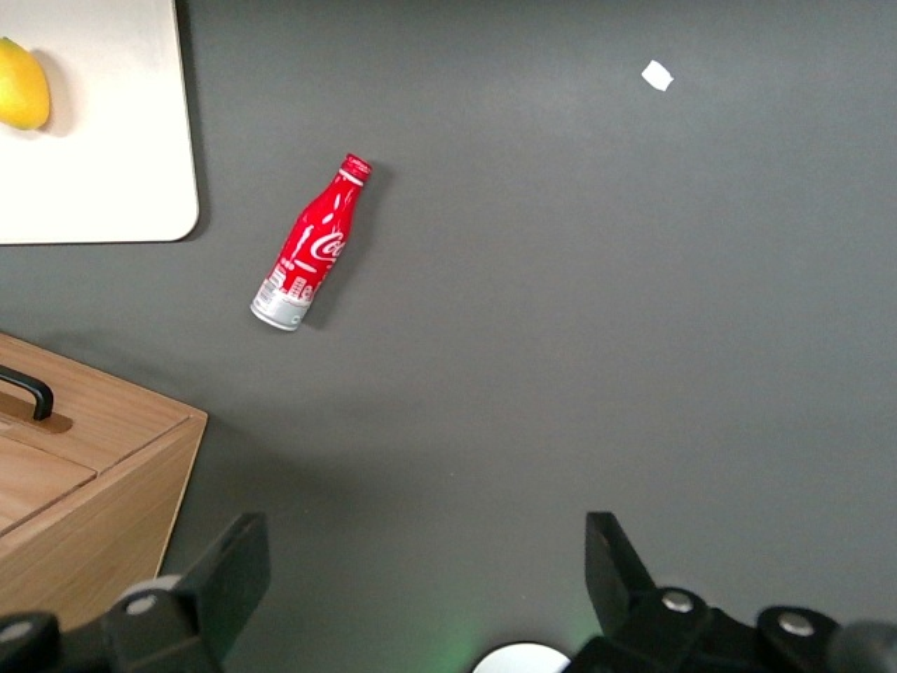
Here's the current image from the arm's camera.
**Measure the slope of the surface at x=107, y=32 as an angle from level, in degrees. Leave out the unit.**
1

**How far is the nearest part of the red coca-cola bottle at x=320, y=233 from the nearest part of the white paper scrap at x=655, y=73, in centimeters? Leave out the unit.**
28.6

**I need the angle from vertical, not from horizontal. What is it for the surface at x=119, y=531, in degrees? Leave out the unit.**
4

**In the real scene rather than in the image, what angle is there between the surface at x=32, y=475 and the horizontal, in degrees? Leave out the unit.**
84

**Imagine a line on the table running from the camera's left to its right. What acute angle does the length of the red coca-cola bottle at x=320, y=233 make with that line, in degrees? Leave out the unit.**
58

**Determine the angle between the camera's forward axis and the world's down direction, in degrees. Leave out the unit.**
11

